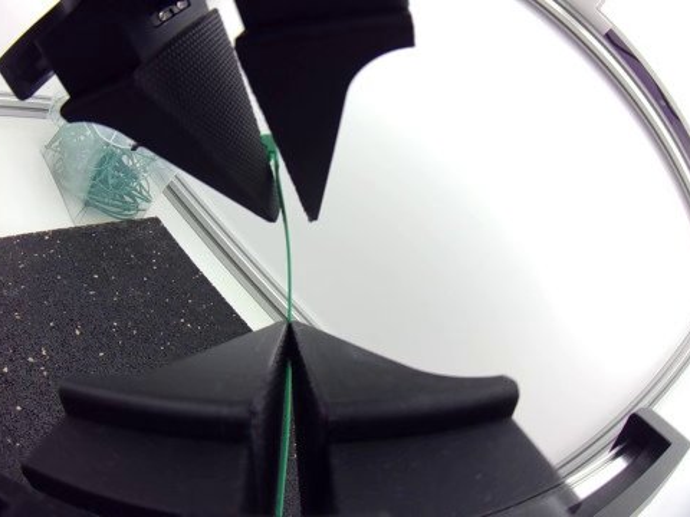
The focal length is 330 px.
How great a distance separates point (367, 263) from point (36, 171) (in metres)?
0.587

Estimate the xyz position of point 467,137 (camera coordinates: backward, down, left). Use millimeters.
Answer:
(-474, -189, -203)

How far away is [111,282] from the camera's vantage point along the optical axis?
334 millimetres

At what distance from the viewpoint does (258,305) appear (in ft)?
1.853

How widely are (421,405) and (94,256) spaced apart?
0.445 meters

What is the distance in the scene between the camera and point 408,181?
1.685 ft

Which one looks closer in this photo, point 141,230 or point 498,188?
point 141,230

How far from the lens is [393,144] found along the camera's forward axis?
0.508m

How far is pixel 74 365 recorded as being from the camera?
0.743 feet

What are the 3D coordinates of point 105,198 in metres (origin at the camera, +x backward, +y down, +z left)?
(-0.371, -0.084, 0.339)

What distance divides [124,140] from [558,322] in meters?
0.708

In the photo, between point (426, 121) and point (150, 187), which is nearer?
point (150, 187)

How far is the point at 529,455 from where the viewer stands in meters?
0.034

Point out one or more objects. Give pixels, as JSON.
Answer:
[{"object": "thin green cable tie", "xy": [288, 266]}]

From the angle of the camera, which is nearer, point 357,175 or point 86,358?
point 86,358

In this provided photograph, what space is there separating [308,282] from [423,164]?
0.945 ft

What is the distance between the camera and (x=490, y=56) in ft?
1.416

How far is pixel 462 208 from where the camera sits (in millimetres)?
500
